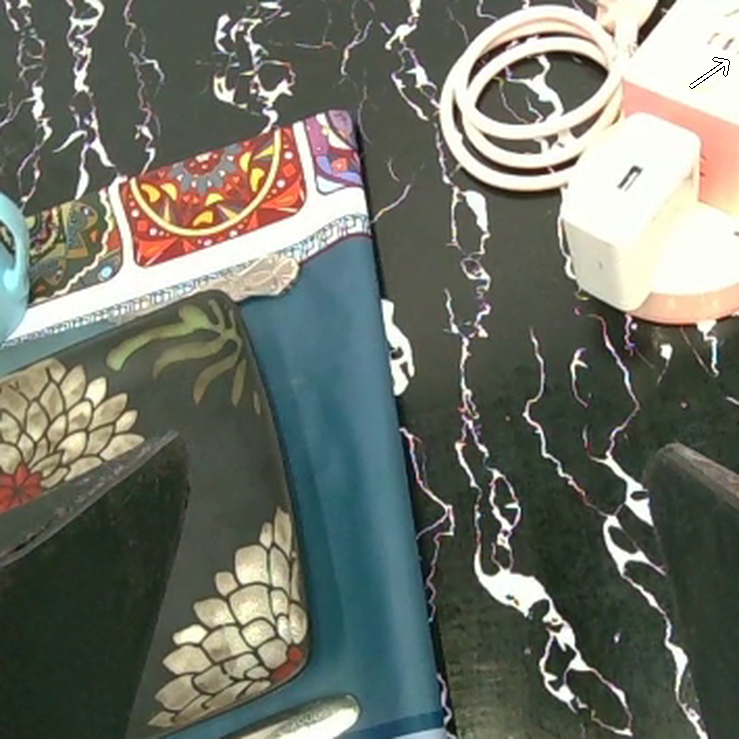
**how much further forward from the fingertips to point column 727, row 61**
around 19.8 cm

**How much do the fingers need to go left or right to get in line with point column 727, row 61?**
right: 11.4 cm

